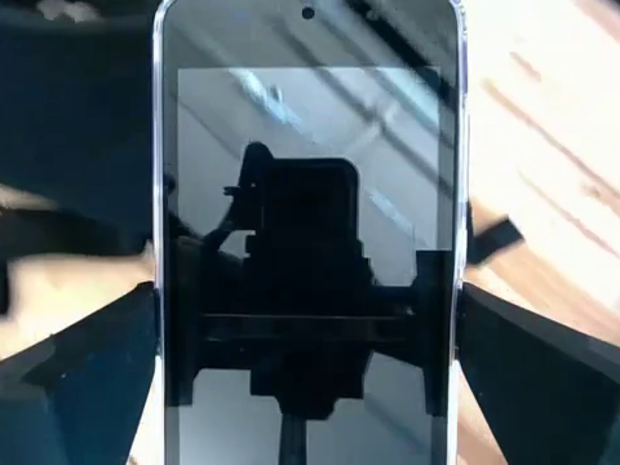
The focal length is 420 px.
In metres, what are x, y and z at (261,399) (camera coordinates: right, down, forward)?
(-0.012, 0.042, 0.104)

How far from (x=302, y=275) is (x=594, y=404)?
6.0 cm

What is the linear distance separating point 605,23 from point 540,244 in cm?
21.6

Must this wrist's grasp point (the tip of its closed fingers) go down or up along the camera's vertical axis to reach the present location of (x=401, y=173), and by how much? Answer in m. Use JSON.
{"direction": "up", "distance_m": 0.033}

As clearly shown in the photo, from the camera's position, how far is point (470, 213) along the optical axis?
37.1 cm

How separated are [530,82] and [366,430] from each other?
15.30 inches

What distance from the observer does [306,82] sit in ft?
0.348

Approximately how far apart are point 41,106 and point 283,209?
0.191 meters

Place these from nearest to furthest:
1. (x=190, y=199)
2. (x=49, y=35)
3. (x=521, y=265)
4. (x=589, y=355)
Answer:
(x=589, y=355)
(x=190, y=199)
(x=49, y=35)
(x=521, y=265)

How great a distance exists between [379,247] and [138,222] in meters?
0.217

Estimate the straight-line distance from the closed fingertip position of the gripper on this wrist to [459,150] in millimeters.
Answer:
55

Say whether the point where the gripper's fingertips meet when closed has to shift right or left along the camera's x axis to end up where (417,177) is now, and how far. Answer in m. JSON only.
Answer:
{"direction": "right", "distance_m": 0.027}

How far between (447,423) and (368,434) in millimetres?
20

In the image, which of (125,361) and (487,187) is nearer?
(125,361)

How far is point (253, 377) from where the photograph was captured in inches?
4.06

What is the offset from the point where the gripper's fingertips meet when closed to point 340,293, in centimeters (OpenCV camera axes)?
(0.7, -0.3, -0.5)

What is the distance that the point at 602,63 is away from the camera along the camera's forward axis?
402 mm

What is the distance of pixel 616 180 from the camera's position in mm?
389

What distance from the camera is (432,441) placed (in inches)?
4.26

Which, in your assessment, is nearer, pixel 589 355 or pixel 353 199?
pixel 589 355

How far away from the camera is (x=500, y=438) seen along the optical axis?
89mm

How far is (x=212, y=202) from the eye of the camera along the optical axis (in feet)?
0.339

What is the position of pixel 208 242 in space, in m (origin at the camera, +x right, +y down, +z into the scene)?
(-0.025, 0.002, 0.102)

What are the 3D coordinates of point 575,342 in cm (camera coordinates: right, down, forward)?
(4.6, 1.9, 7.7)

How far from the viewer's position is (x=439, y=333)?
107mm

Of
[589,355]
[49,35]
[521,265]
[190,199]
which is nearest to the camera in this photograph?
[589,355]

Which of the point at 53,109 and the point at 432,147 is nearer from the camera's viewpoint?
the point at 432,147
